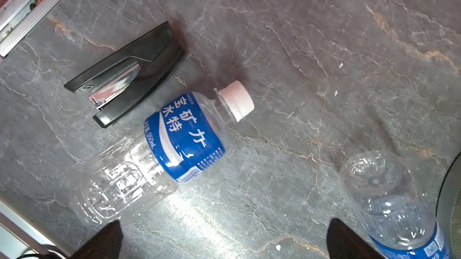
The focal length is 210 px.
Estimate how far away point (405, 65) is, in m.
0.243
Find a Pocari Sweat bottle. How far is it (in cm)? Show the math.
Location: (159, 157)
Endpoints: (78, 215), (247, 91)
Size in the image = √((247 - 78)² + (215 - 91)²) = 210 px
Actual size ≈ 15.7 cm
Depth = focal length × actual size / size in the image = 210 × 15.7 / 210 = 15.7 cm
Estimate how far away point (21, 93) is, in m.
0.197
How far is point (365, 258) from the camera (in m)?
0.071
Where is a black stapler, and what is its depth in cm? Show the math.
Location: (126, 76)
Endpoints: (91, 102), (179, 44)
Size in the image = √((179 - 91)² + (102 - 44)²) = 105 px
Actual size ≈ 9.1 cm
Depth = focal length × actual size / size in the image = 210 × 9.1 / 105 = 18.2 cm
